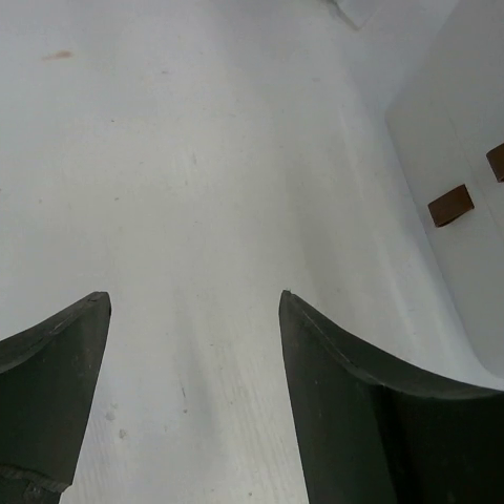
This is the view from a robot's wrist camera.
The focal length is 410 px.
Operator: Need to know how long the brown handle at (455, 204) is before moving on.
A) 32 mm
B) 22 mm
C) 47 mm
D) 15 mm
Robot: A)
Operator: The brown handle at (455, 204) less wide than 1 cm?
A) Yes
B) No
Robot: B)
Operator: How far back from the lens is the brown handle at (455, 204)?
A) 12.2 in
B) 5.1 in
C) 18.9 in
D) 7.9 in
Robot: A)
